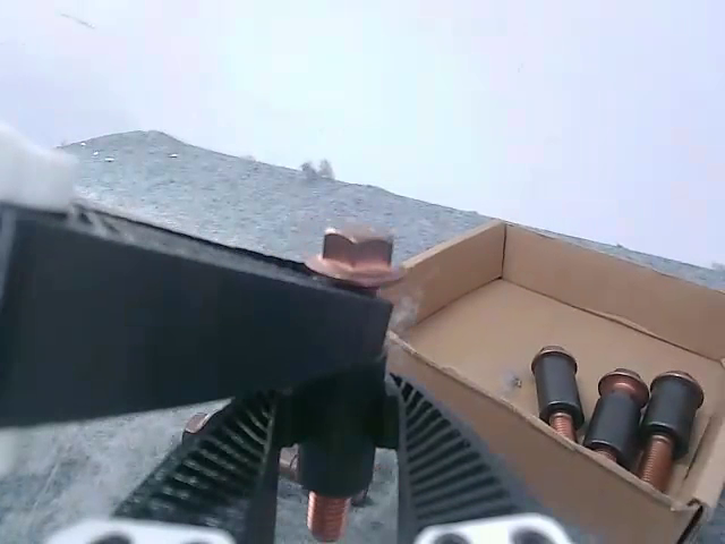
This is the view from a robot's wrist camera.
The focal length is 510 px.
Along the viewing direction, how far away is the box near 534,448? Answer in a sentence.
The estimated depth of the box near 534,448 from the camera is 18.0 centimeters.
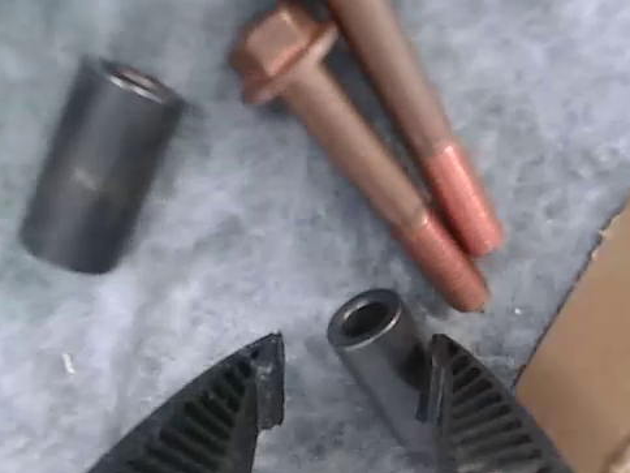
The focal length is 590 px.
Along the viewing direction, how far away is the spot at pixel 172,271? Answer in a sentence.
The estimated depth of the spot at pixel 172,271 from the camera is 12.4 centimeters.
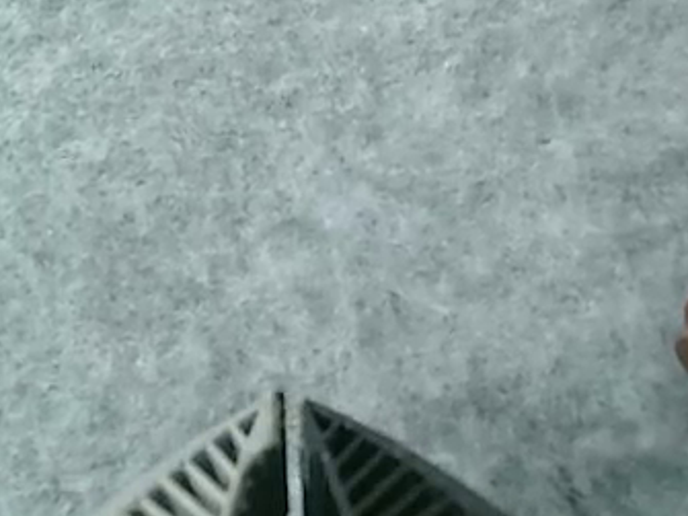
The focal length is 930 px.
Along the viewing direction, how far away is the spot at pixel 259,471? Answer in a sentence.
The estimated depth of the spot at pixel 259,471 from the camera is 10.9 centimeters.
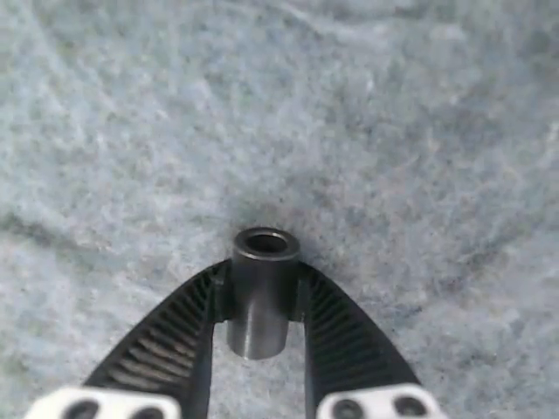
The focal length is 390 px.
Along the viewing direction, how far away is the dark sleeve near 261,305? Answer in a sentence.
The estimated depth of the dark sleeve near 261,305 from the camera is 10.6 centimeters.
